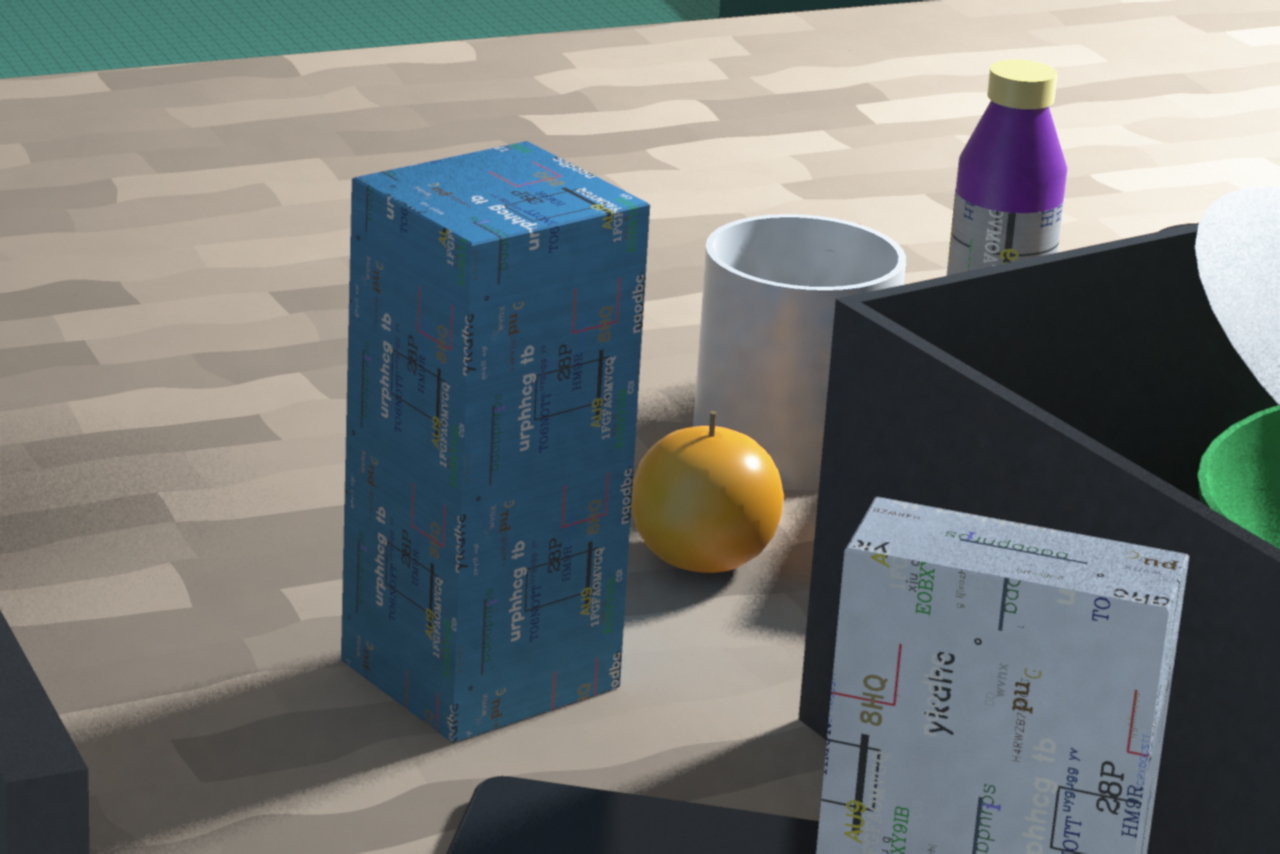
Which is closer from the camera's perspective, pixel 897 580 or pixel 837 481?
pixel 897 580

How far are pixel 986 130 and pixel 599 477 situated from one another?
364 mm

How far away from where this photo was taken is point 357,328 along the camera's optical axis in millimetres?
1199

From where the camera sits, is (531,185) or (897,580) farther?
(531,185)

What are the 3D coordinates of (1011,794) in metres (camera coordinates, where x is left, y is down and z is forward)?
(-0.109, 0.108, 0.980)

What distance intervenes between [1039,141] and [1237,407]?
0.742 ft

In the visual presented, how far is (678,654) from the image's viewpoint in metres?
1.282

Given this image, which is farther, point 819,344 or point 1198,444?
point 819,344

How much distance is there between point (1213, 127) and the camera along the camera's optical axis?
6.157ft

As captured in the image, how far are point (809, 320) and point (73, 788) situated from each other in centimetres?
63.8

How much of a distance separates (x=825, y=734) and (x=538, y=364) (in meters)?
0.181

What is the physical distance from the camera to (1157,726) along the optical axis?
973mm

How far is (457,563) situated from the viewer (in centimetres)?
118.0

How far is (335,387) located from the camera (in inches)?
58.60

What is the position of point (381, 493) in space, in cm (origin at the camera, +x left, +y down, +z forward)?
(9.4, 2.4, 121.1)

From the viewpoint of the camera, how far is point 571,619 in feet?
4.020

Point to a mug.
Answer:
(781, 328)

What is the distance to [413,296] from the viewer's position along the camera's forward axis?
1.164m
